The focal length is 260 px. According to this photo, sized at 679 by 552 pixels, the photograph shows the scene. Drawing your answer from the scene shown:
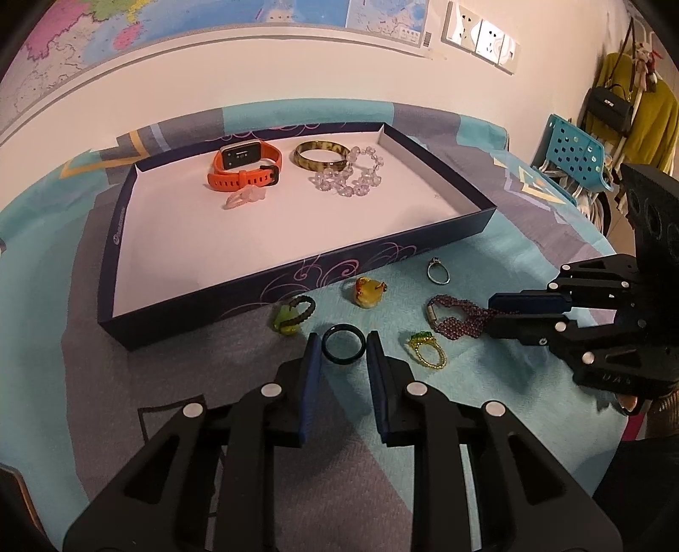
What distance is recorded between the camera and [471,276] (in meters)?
0.182

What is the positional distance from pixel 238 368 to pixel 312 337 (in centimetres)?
4.3

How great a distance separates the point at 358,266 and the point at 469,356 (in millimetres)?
89

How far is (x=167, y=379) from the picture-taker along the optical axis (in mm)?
106

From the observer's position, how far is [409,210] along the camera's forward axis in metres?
0.222

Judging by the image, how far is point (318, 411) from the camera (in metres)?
0.112

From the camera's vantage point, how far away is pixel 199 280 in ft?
0.476

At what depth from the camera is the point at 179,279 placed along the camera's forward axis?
14.2 centimetres

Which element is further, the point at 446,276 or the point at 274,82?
the point at 274,82

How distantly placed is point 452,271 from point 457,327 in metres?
0.048

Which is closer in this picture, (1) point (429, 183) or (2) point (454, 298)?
(2) point (454, 298)

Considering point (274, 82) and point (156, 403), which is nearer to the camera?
point (156, 403)

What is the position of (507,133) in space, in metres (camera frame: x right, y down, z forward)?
(0.414, -0.349, 0.485)

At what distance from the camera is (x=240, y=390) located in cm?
11.2

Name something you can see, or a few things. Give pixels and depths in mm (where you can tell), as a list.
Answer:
- tortoiseshell bangle (321,155)
- cloth (501,238): 222 mm
- yellow charm (368,292): 150 mm
- clear bead bracelet (352,181)
- green stone (427,348): 140 mm
- dark blue tray (382,255): 161 mm

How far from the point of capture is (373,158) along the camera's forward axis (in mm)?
271

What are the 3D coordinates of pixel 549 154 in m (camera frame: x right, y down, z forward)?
(0.710, -0.408, 0.608)

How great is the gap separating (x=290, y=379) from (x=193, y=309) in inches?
2.55
